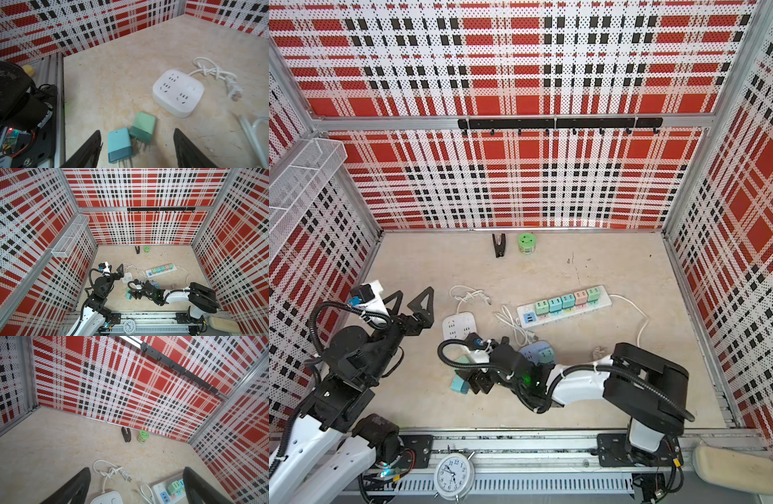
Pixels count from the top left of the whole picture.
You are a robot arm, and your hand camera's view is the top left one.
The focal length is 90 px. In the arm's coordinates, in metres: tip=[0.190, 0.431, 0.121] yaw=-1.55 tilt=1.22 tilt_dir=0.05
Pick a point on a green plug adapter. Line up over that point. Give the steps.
Green plug adapter: at (143, 126)
Spot straight below the gripper: (140, 154)
Gap right in the picture ≈ 0.009 m
Gap up in the picture ≈ 0.036 m
Picture right, in the arm's axes = (cos(yaw), sin(yaw)) = (cos(-1.55), sin(-1.55)) = (0.021, -1.000)
Picture up, in the arm's axes = (-sin(yaw), cos(yaw)) = (1.000, 0.021)
Move = gap right × picture right + gap up × picture up = 0.009 × (0.021, -1.000) + 0.036 × (1.000, 0.021) = (0.036, -0.008) m
Target = tip + move = (0.190, 0.431) + (0.036, -0.008) = (0.226, 0.423) m
Distance to move = √(0.036² + (-0.008)²) = 0.037 m
Lined up before the move (within 0.02 m)? 0.037 ≥ 0.02, so no
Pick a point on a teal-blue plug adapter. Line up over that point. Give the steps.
Teal-blue plug adapter: at (119, 143)
Spot straight below the gripper: (140, 154)
Gap right in the picture ≈ -0.035 m
Gap up in the picture ≈ 0.011 m
Picture right, in the arm's axes = (cos(yaw), sin(yaw)) = (cos(-1.55), sin(-1.55)) = (0.021, -1.000)
Picture up, in the arm's axes = (-sin(yaw), cos(yaw)) = (1.000, 0.021)
Move = gap right × picture right + gap up × picture up = -0.035 × (0.021, -1.000) + 0.011 × (1.000, 0.021) = (0.010, 0.035) m
Target = tip + move = (0.190, 0.431) + (0.010, 0.035) = (0.200, 0.466) m
Distance to move = √(0.010² + 0.035²) = 0.036 m
Lined up before the move (within 0.02 m)? 0.036 ≥ 0.02, so no
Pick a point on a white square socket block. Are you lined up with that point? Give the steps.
White square socket block: at (178, 93)
Spot straight below the gripper: (140, 154)
Gap right in the picture ≈ 0.091 m
Gap up in the picture ≈ 0.097 m
Picture right, in the arm's axes = (cos(yaw), sin(yaw)) = (cos(-1.55), sin(-1.55)) = (0.021, -1.000)
Picture up, in the arm's axes = (-sin(yaw), cos(yaw)) = (1.000, 0.021)
Move = gap right × picture right + gap up × picture up = 0.091 × (0.021, -1.000) + 0.097 × (1.000, 0.021) = (0.099, -0.089) m
Target = tip + move = (0.190, 0.431) + (0.099, -0.089) = (0.289, 0.342) m
Distance to move = √(0.099² + (-0.089)²) = 0.133 m
Lined up (within 0.02 m)? 0.133 ≥ 0.02, so no
